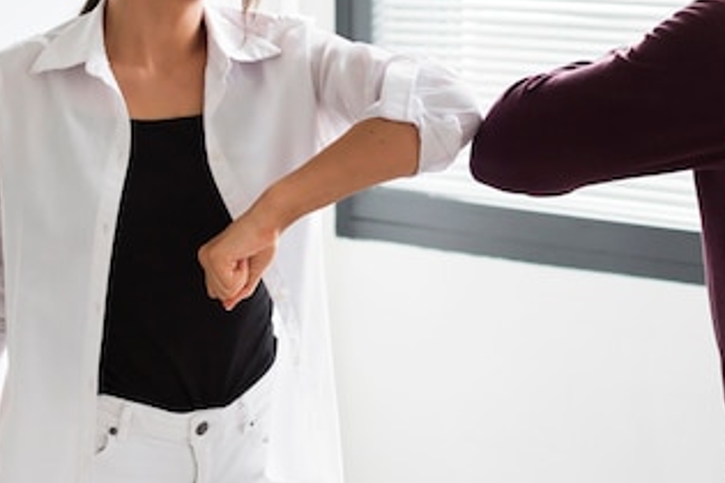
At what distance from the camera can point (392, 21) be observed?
361cm

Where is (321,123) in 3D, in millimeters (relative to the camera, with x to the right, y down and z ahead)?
(-46, -132, 2092)

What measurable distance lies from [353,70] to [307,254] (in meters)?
0.21

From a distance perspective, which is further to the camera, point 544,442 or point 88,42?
point 544,442

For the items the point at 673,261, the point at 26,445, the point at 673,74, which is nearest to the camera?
the point at 673,74

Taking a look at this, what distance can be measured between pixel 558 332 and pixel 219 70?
1.43m

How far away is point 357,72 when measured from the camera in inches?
80.1

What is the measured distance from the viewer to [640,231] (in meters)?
3.20

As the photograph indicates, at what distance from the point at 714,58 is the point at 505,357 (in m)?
1.76

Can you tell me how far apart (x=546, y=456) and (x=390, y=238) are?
1.75 ft

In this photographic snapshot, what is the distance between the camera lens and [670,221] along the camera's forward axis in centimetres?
320

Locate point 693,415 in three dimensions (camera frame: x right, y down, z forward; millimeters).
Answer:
(553, 291, 3116)

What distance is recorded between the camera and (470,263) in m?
3.42

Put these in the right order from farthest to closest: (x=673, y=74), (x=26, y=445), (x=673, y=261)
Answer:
(x=673, y=261), (x=26, y=445), (x=673, y=74)

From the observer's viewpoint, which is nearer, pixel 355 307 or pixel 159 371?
pixel 159 371

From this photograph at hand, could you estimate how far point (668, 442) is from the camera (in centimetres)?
316

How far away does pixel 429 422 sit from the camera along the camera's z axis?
11.6 feet

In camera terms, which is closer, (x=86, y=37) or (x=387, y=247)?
(x=86, y=37)

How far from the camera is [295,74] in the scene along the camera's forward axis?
80.8 inches

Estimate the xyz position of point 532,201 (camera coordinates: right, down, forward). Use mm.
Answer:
(308, -73, 3378)

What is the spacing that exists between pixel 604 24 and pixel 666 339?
57 centimetres

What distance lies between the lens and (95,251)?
1.95 meters

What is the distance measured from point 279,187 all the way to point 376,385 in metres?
1.75
